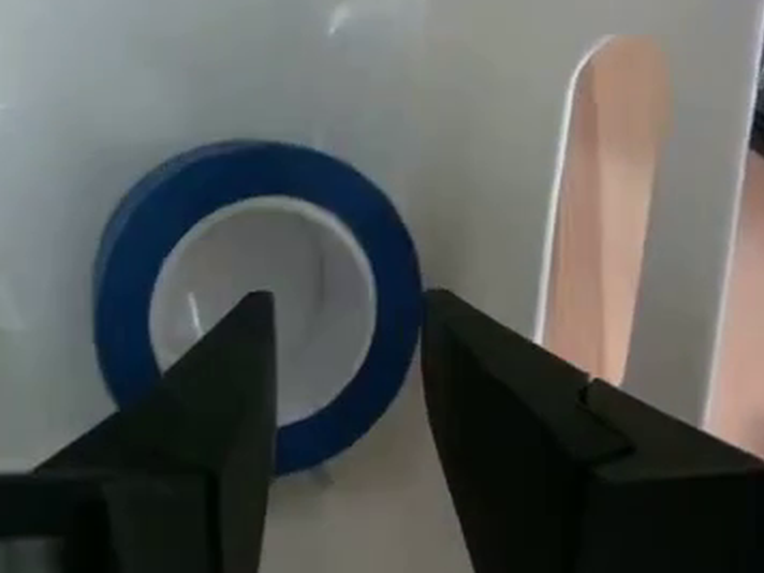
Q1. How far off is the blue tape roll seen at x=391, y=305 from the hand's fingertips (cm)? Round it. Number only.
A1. 2

